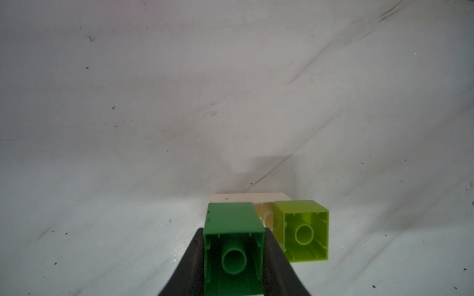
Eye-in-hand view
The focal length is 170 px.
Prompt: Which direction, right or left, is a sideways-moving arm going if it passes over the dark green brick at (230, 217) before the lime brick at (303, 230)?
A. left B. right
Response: B

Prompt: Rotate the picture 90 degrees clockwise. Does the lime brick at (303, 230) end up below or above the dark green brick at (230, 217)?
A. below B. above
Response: A

